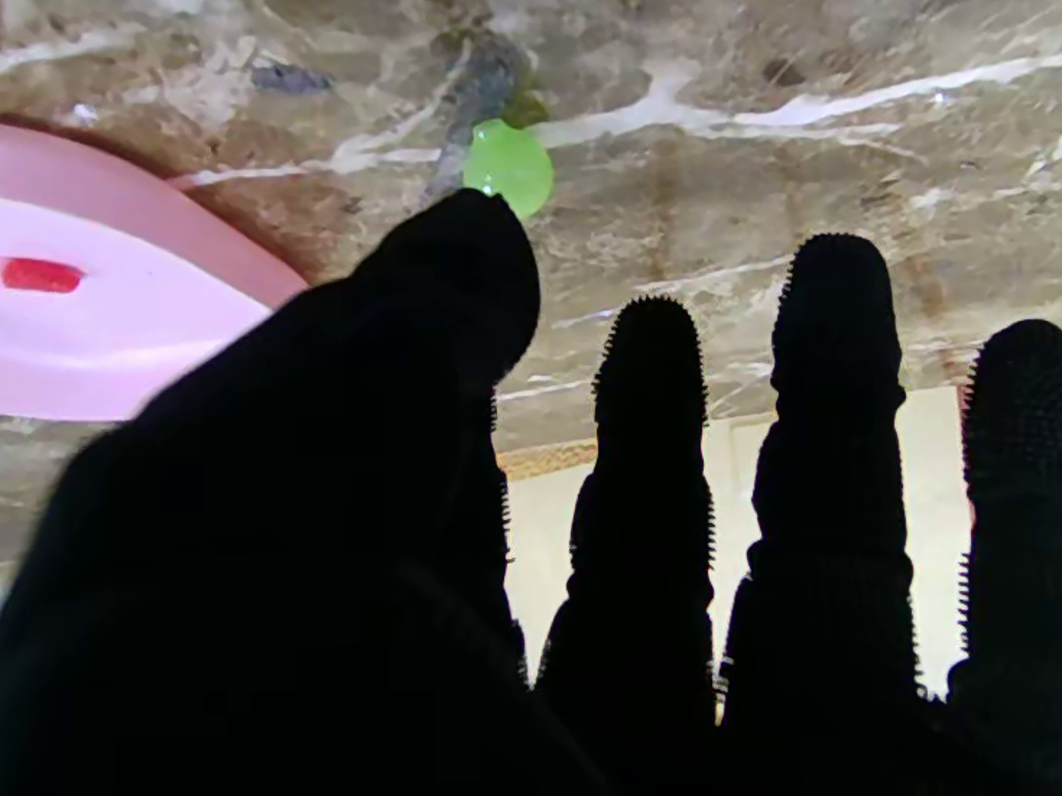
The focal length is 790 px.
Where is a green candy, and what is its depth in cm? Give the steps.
Position in the image: (506, 161)
Opposite edges: (469, 143), (551, 190)
Apparent size = √((551 − 469)² + (190 − 143)²) = 95 px
Physical size ≈ 1.9 cm
Depth = focal length × physical size ÷ apparent size = 790 × 1.9 ÷ 95 = 15.8 cm
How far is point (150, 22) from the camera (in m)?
0.14
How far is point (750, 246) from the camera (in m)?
0.23
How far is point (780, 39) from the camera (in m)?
0.15
